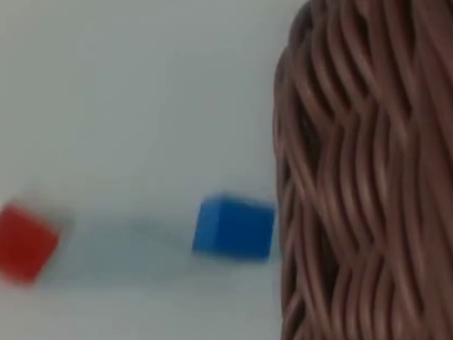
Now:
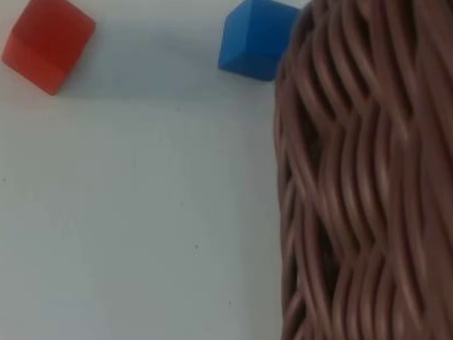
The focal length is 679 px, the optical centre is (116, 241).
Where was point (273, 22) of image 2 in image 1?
[245, 219]
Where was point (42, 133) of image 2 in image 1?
[12, 327]
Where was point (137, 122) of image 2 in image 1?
[108, 310]
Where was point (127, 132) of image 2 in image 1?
[97, 320]
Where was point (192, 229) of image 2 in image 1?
out of view
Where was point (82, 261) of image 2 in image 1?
out of view
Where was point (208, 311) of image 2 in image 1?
out of view
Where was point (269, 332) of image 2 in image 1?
out of view
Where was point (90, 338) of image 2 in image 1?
out of view
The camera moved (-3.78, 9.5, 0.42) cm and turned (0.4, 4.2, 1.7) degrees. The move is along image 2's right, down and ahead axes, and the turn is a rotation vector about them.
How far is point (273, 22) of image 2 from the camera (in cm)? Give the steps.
In image 1: (245, 219)
Lens distortion: small
With the camera's turn undone = (245, 219) rotated by (-0.4, -4.2, -1.7) degrees = (193, 221)
Parallax in y = 221 - 22 = 199 px
Pixels from centre = 221 - 241 = -20 px
Depth = (focal length × move down - pixels from centre × move ahead) / parallax = (679 × 9.5 - (-20) × 0.42) / 199 = (6450.5 - (-8.4)) / 199 = 6458.9 / 199 = 32.5 cm
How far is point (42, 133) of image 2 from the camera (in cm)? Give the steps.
In image 1: (12, 327)
Lens distortion: small
With the camera's turn undone = (12, 327) rotated by (-0.4, -4.2, -1.7) degrees = (-37, 337)
Parallax in y = 337 - 133 = 204 px
Pixels from centre = 337 - 241 = 96 px
Depth = (focal length × move down - pixels from centre × move ahead) / parallax = (679 × 9.5 - 96 × 0.42) / 204 = (6450.5 - 40.32) / 204 = 6410.18 / 204 = 31.4 cm
